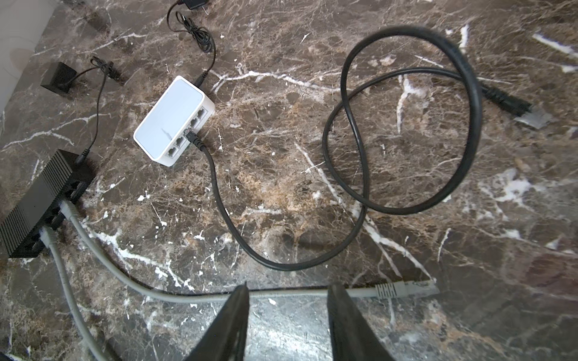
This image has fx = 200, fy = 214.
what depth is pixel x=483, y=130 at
About 180 millimetres.

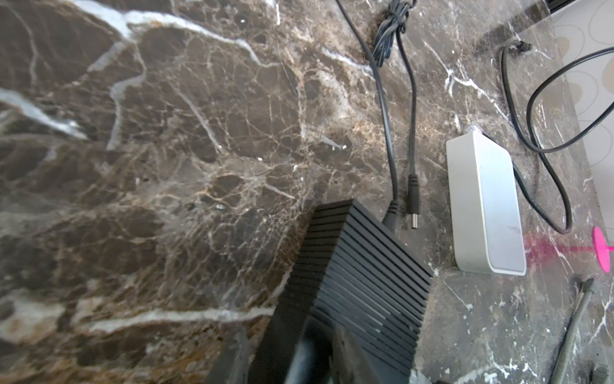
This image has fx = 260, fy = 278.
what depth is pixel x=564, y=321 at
About 321 millimetres.

